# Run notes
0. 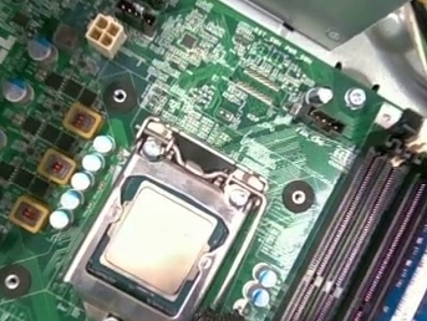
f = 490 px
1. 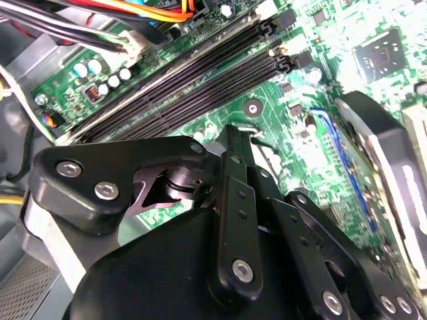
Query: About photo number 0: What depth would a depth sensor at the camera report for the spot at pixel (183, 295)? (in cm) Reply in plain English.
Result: Its depth is about 17.4 cm.
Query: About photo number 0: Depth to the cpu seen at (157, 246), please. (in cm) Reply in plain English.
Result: About 17.2 cm from the camera.
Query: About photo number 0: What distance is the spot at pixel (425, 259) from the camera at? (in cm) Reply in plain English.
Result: Somewhere near 17.2 cm.
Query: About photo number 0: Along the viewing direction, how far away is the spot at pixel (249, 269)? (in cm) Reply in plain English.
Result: Close to 18.2 cm.
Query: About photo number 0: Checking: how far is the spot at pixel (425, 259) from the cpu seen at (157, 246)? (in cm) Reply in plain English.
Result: Just about 9.2 cm.
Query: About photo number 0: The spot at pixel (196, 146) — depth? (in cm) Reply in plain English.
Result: Close to 17.7 cm.
